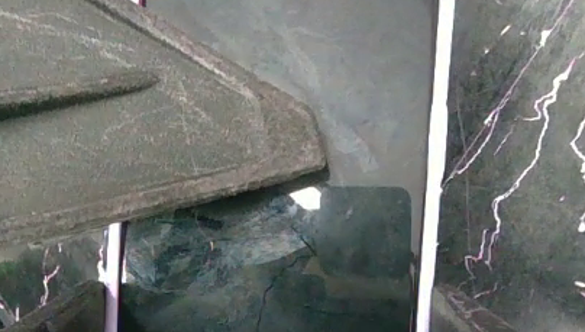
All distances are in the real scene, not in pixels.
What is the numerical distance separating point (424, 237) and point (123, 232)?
0.218ft

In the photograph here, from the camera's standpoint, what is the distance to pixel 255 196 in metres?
0.14

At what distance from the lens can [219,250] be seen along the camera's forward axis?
140 mm

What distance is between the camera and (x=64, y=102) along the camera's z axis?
113 millimetres

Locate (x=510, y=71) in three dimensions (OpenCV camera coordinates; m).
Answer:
(0.069, -0.029, 0.200)

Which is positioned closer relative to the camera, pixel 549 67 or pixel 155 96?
pixel 155 96

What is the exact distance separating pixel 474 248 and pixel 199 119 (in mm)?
124

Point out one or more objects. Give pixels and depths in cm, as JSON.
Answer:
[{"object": "phone", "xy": [294, 58], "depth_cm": 14.2}]

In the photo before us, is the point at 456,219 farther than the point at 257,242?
Yes

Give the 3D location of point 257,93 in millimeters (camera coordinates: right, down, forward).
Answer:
(-7, -14, 125)

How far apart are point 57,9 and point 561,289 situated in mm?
162

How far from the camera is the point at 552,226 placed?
0.19 m

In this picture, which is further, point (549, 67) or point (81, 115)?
point (549, 67)

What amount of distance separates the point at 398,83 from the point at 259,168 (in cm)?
3.7

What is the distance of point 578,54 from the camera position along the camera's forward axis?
18.8cm

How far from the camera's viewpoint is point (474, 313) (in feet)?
0.38

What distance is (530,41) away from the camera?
0.645ft

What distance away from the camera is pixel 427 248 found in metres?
0.13
